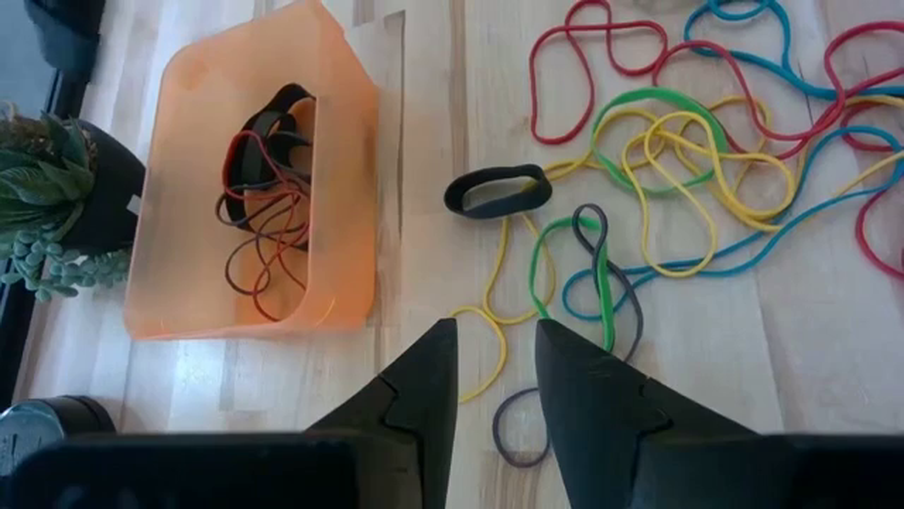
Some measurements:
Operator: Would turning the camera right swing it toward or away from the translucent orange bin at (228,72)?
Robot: away from
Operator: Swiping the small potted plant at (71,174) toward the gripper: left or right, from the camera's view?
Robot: right
